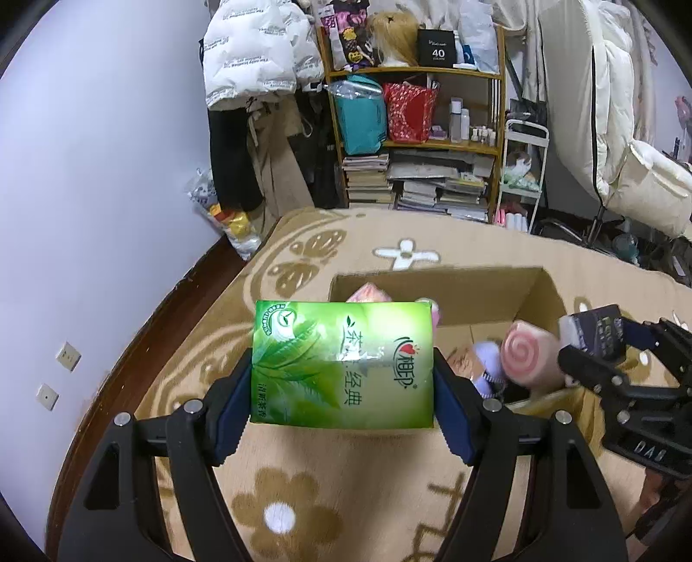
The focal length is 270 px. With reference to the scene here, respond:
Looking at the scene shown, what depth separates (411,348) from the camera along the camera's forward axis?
0.099m

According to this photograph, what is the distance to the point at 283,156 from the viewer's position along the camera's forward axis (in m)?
1.014

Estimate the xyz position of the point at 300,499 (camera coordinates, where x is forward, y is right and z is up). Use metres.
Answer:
(0.211, -0.044, -0.230)

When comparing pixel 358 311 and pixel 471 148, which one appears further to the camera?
pixel 471 148

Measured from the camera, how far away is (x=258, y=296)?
1.465 ft

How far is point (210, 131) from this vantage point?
85.6 cm

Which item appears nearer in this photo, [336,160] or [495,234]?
[495,234]

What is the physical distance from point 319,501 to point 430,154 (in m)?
1.185

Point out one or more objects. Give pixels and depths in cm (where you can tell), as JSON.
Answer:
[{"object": "cluttered bookshelf", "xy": [433, 143], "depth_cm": 93.9}, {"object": "white cart", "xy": [521, 173], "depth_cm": 86.9}, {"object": "lilac wall", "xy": [108, 151]}, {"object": "open cardboard box", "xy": [536, 294], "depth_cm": 25.6}, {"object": "green tissue pack", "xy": [342, 363], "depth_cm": 9.8}, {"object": "pink swirl roll", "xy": [526, 352], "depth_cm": 20.1}]

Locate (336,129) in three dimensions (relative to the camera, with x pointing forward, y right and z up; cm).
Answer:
(96.8, -2.3, 62.8)

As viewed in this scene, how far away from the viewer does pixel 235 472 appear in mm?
233

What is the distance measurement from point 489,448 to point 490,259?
1.464ft

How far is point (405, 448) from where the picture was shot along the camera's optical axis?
0.244m

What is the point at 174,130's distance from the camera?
2.754 feet

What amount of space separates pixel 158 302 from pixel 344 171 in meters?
1.019

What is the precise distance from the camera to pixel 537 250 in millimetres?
434

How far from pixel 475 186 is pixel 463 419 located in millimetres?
1184
